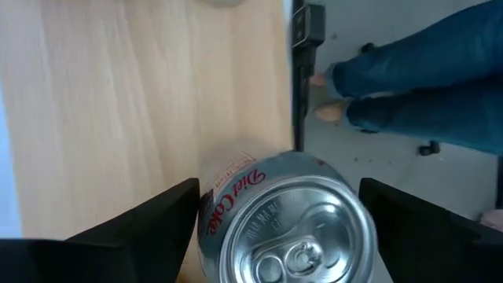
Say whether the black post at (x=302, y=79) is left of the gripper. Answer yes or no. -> no
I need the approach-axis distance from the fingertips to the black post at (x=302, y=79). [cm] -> 26.6cm
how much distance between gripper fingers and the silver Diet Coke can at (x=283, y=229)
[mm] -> 28mm
